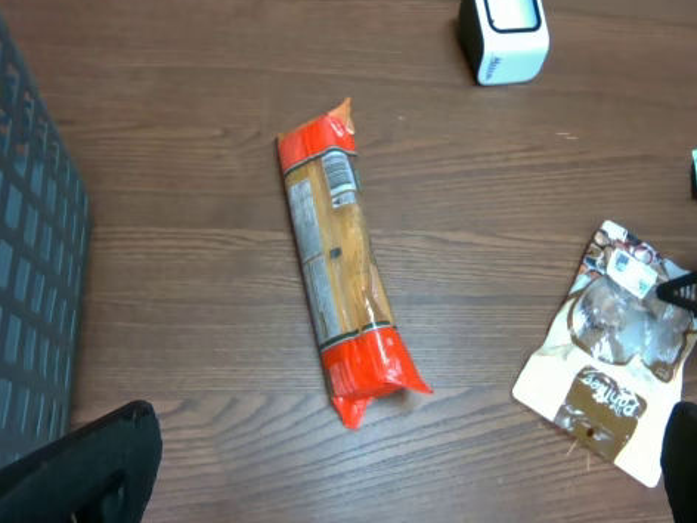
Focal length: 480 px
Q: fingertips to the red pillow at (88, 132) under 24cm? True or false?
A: I can't see the red pillow here.
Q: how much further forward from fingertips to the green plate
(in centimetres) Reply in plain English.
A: There isn't a green plate in this view.
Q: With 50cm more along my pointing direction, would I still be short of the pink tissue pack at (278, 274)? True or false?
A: The camera can't see the pink tissue pack from here.
